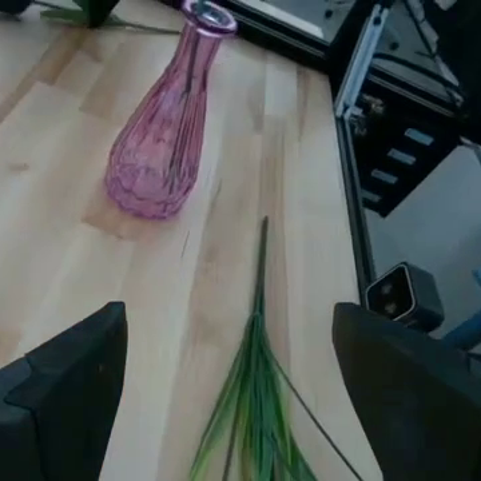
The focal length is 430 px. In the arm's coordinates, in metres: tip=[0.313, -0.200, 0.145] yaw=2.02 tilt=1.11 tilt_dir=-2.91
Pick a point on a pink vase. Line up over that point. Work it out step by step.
Pink vase: at (155, 154)
Where the gripper would land: (96, 467)
Offset right in the picture: about 0.001 m
Offset up in the picture: about 0.184 m
Picture right, in the arm's axes = (cos(yaw), sin(yaw)) = (cos(2.02), sin(2.02)) = (-0.434, 0.901)
Picture up, in the arm's axes = (-sin(yaw), cos(yaw)) = (-0.901, -0.434)
Move = offset right * picture right + offset up * picture up = 0.001 * (-0.434, 0.901) + 0.184 * (-0.901, -0.434) = (-0.166, -0.079) m
Target = tip + move = (0.313, -0.200) + (-0.166, -0.079) = (0.147, -0.279) m
Distance to move = sqrt((-0.166)^2 + (-0.079)^2) = 0.184 m
Lined up to begin with (within 0.02 m)? 0.184 >= 0.02, so no
